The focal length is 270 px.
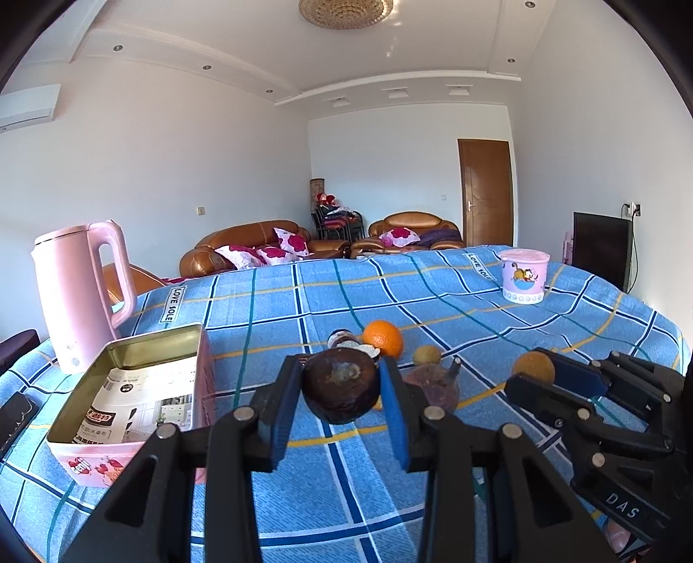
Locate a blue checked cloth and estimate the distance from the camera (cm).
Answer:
(303, 303), 42.0 cm

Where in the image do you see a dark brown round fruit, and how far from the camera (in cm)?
(340, 386), 10.8 cm

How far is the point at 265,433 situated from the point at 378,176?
4.514 m

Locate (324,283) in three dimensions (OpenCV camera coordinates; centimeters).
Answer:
(-2.6, -2.3, 46.5)

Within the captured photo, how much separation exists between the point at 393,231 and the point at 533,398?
11.779 feet

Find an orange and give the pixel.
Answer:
(383,339)

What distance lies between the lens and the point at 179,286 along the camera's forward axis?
449 mm

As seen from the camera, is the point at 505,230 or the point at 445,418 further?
the point at 505,230

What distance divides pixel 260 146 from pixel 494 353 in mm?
3827

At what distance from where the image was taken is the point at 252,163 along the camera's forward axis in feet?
10.087

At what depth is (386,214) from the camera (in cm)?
419.3

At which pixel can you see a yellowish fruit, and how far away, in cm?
[534, 368], 10.9 cm

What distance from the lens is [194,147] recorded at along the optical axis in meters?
2.218

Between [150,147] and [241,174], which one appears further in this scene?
[241,174]

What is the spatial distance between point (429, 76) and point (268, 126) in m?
2.414

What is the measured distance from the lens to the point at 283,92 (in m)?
2.956

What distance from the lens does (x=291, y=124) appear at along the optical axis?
3.717m

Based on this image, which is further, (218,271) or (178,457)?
(218,271)

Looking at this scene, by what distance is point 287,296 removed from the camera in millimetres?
435

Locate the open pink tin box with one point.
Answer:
(130,451)

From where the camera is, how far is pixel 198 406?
0.516 feet

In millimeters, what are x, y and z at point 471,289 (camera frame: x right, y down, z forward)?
(254, -14, 462)
